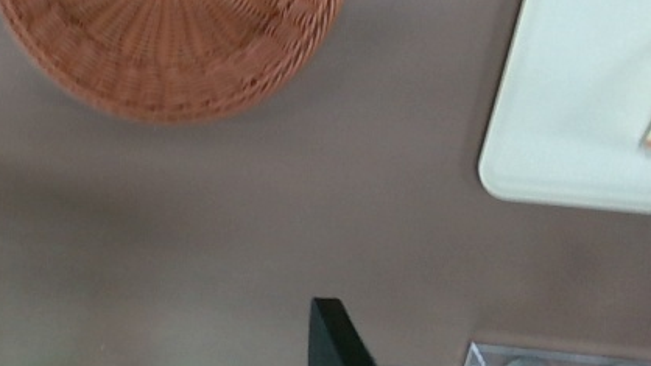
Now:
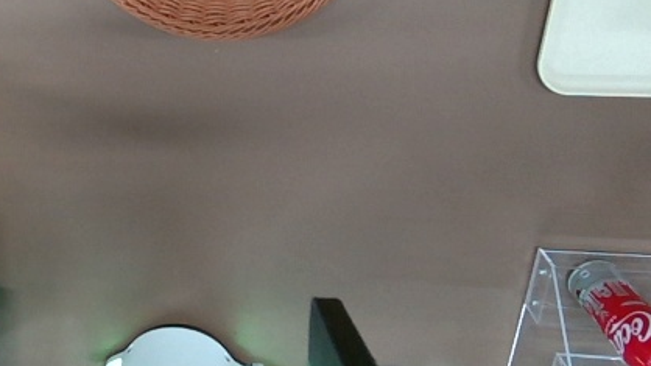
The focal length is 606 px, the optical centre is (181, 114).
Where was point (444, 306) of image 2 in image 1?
out of view
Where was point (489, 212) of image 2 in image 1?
[425, 306]
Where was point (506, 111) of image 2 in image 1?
[446, 208]
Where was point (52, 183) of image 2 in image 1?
out of view
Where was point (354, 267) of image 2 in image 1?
[286, 351]
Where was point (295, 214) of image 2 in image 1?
[228, 296]
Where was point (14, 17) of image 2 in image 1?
out of view
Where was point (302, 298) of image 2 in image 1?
out of view
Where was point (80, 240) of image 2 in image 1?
[3, 308]
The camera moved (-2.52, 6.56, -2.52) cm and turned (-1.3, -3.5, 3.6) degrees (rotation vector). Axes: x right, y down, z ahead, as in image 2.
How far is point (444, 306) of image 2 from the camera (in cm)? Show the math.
Same point in image 1: out of view, so can't triangulate
Depth ≈ 70.2 cm
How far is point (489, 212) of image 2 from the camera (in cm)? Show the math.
Same point in image 1: (425, 306)
Lens distortion: small
Corrected for the turn = (425, 306) rotated by (1.3, 3.5, -3.6) degrees = (479, 279)
Parallax in y = 279 - 212 = 67 px
Pixels from centre = 279 - 114 = 165 px
Depth = (focal length × move down - pixels from centre × move ahead) / parallax = (606 × 6.56 - 165 × (-2.52)) / 67 = (3975.36 - (-415.8)) / 67 = 4391.16 / 67 = 65.5 cm
